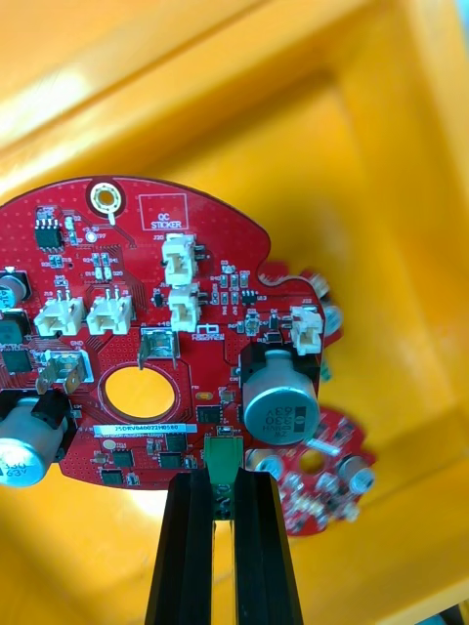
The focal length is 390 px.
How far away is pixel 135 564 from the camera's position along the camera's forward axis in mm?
268

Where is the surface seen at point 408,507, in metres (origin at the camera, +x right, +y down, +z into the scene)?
(0.130, 0.145, 0.269)

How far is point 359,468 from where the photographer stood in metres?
0.246

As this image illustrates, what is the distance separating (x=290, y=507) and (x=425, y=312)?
152 millimetres

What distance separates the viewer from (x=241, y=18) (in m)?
0.124

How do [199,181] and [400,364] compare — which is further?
[400,364]

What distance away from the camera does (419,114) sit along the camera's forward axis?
0.150 metres

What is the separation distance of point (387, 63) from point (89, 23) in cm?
13.3

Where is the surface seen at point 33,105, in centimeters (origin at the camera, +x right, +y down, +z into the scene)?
(-6.3, -6.5, 12.5)

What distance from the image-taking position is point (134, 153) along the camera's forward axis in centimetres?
15.5

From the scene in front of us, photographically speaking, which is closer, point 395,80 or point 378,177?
point 395,80

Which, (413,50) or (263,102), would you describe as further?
(263,102)

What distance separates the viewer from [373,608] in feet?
0.790

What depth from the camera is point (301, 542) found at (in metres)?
0.272

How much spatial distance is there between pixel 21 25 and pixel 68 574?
32.8 centimetres

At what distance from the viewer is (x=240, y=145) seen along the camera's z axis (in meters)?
0.194

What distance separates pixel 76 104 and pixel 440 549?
0.321m

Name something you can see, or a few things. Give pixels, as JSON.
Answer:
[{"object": "round red circuit board", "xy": [148, 343]}]
